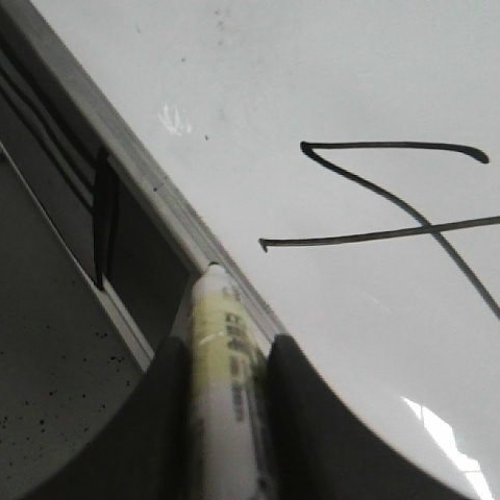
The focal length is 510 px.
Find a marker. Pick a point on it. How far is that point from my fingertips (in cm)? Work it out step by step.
Where the fingertips would meet: at (231, 377), depth ≈ 11.7 cm
Marker: at (231, 466), depth ≈ 7.3 cm
Ahead = object depth − fingertip depth = 7.3 − 11.7 = -4.4 cm
Right of the fingertips ≈ 0.0 cm
Down from the fingertips ≈ 0.0 cm
Distance = √(ahead² + right² + down²) = √((-4.4)² + 0.0² + 0.0²) = 4.4 cm
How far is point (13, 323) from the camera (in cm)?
109.8
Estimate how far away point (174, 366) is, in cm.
9.6
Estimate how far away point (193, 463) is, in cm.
6.9
